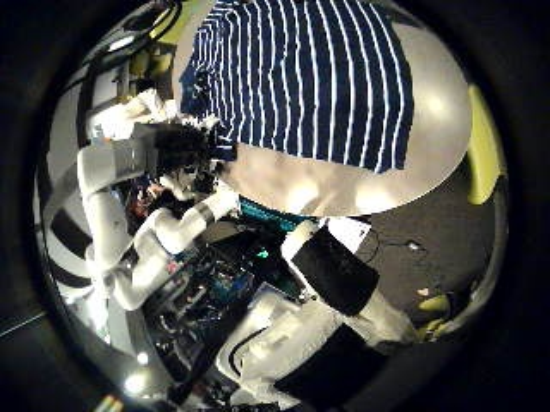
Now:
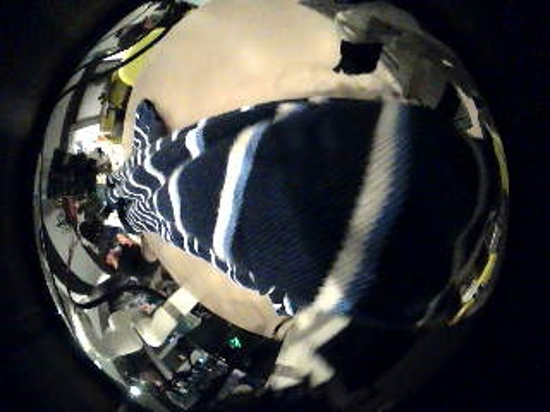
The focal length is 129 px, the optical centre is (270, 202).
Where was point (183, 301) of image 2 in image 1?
[218, 201]
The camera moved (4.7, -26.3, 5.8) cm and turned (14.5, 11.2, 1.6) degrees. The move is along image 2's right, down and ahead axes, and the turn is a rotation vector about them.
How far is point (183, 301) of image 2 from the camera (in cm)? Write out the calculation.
In image 1: (218, 201)
Lens distortion: too large to triangulate
Depth: about 35.7 cm
